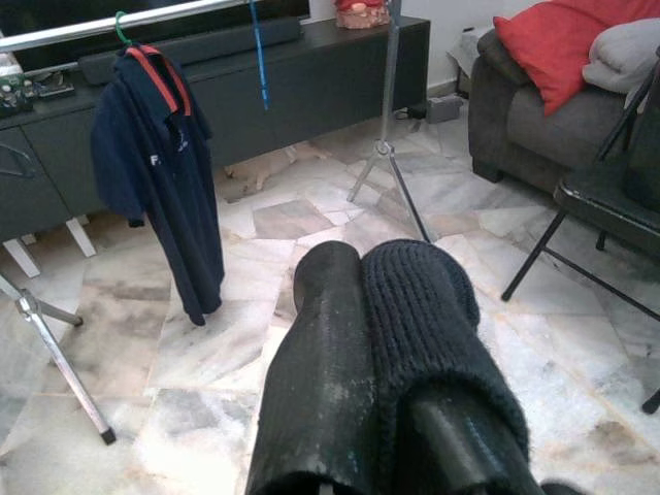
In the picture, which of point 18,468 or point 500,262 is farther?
point 500,262

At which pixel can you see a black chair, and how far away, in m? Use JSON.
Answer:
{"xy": [608, 206], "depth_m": 0.844}

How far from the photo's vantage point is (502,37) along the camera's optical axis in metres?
1.298

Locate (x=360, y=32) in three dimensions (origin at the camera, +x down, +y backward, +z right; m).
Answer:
(-0.808, -1.554, 0.117)

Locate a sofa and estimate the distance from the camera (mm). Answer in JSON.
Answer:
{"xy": [524, 119], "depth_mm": 1354}

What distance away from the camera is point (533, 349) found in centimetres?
104.8

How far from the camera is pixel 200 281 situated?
1.032 metres

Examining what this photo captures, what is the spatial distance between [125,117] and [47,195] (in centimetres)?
66.8

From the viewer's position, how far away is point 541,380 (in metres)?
0.984

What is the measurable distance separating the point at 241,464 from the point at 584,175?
0.979 meters

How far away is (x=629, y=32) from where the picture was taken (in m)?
1.119

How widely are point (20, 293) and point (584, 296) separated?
1.399m

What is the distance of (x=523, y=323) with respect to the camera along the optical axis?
1.108 m

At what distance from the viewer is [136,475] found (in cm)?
88.1

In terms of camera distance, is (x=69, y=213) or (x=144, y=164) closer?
(x=144, y=164)

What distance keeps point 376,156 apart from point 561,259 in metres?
0.632

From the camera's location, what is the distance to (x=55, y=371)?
3.615 ft

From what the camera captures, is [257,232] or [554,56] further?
[257,232]

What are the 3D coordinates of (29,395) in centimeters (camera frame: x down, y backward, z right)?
(37.2, -105.3, -75.9)
